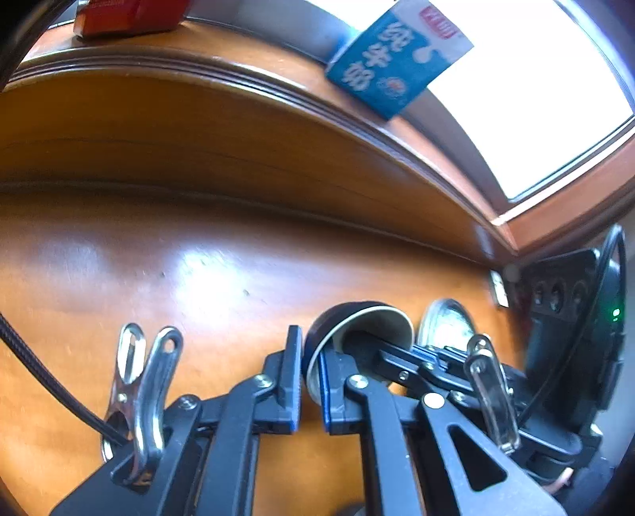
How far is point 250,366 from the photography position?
0.440 ft

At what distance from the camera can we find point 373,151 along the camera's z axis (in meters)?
0.129

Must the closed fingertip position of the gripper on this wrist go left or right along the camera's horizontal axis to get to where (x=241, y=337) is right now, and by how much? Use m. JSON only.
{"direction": "left", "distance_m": 0.040}

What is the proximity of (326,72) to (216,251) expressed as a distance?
0.144m

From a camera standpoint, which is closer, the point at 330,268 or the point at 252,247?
the point at 252,247

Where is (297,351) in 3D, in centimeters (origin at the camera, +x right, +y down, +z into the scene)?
(-0.5, 3.6, 10.0)

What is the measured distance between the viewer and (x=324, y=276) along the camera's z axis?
18.8cm

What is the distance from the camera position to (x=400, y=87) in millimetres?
126

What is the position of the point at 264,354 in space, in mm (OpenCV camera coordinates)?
(-27, 52, 142)

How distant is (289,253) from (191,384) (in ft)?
0.362

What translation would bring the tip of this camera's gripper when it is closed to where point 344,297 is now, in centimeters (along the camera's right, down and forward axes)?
(2.8, -1.2, 6.3)

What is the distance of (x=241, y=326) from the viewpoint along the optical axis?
0.455 feet

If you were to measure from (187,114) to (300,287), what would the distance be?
131mm

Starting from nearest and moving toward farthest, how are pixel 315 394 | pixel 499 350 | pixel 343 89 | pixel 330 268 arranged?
pixel 315 394
pixel 343 89
pixel 330 268
pixel 499 350

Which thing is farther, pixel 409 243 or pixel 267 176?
pixel 409 243

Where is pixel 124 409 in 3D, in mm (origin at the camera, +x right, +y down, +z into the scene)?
(-59, 44, 50)

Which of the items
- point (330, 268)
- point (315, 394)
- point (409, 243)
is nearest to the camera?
point (315, 394)

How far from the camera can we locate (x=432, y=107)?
22.8cm

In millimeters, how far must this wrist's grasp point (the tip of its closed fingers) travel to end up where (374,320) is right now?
38

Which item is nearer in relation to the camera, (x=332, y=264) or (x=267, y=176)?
(x=267, y=176)

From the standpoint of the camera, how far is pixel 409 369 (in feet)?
0.358

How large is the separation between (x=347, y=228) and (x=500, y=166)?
0.450 m

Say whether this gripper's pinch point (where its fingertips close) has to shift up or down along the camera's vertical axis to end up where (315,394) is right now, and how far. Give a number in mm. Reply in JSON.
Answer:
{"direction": "down", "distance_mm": 29}

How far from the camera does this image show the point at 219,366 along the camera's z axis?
12.3cm

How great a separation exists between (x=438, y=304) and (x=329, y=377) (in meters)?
0.199

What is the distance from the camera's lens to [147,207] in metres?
0.122

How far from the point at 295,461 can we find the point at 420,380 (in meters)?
0.101
